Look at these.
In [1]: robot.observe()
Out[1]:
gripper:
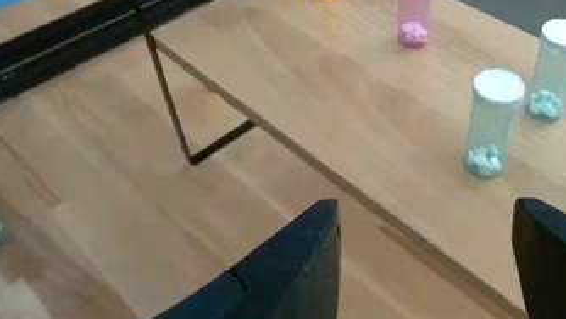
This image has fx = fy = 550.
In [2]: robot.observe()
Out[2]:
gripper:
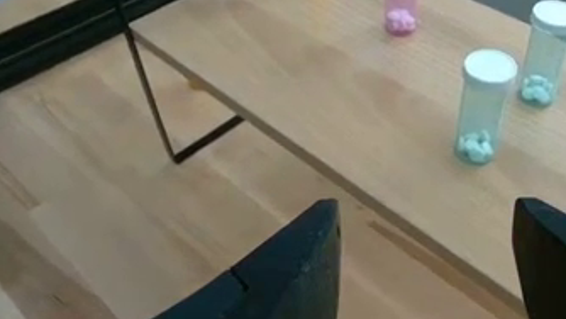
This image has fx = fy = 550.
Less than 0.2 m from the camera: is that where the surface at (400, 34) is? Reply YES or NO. NO
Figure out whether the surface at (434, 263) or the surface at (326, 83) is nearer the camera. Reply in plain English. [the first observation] Looking at the surface at (326, 83) and the surface at (434, 263), what sits nearer the lens is the surface at (326, 83).
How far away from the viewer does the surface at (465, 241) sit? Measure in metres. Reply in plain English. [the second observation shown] The camera's distance to the surface at (465, 241) comes out to 0.261 m.
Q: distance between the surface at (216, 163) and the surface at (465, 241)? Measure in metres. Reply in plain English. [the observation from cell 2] Between the surface at (216, 163) and the surface at (465, 241), the distance is 0.308 m.
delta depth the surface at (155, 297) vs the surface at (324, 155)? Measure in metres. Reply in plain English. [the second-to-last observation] From the viewpoint, the surface at (155, 297) is farther than the surface at (324, 155) by approximately 0.126 m.
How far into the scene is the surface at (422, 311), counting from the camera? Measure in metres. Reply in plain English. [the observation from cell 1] From where the picture was taken, the surface at (422, 311) is about 0.414 m away.
